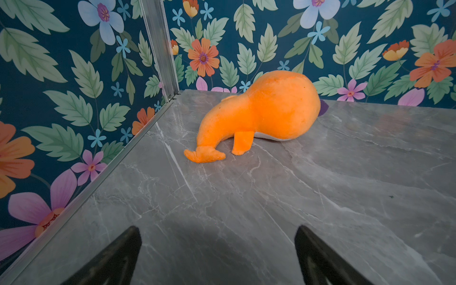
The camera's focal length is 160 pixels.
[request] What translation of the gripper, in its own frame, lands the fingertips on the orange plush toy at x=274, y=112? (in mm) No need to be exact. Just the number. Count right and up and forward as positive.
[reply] +77, +22, +160
